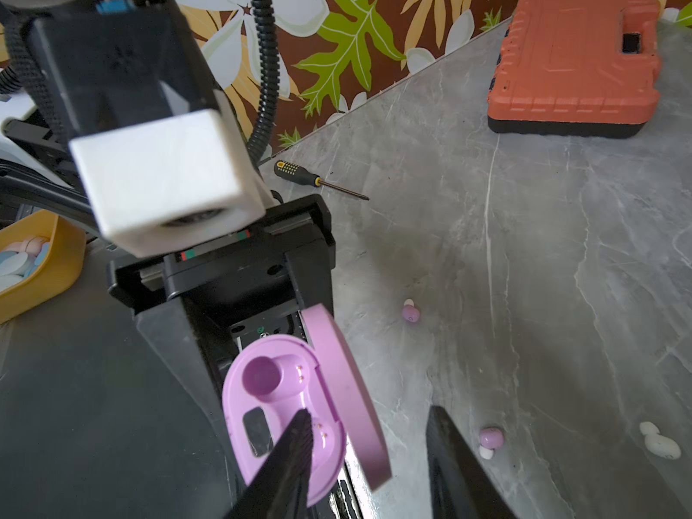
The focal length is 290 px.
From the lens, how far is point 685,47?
39.8cm

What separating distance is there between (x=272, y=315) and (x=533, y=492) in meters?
0.275

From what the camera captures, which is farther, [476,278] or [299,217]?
[476,278]

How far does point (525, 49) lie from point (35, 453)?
88.7 centimetres

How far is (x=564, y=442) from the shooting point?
0.254 metres

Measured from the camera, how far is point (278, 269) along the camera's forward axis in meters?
0.146

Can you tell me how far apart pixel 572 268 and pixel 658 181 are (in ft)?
0.504

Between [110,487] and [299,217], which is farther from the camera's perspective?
[110,487]

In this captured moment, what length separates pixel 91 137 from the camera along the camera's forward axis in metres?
0.063

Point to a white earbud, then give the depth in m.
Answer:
[660, 442], 0.223 m

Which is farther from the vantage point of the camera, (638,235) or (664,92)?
(664,92)

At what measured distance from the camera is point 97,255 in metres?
0.602

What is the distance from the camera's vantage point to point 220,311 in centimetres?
14.9

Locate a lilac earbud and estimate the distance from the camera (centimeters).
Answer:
[491, 437], 26.3 centimeters

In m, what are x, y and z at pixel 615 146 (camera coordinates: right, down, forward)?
(0.358, -0.140, 0.364)

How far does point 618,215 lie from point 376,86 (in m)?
0.502

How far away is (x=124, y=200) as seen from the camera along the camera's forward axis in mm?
65

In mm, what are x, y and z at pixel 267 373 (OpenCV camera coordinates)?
(-31, 43, 119)

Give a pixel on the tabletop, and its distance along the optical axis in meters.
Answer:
(580, 269), 0.313 meters

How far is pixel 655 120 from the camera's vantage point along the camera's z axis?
1.190 feet
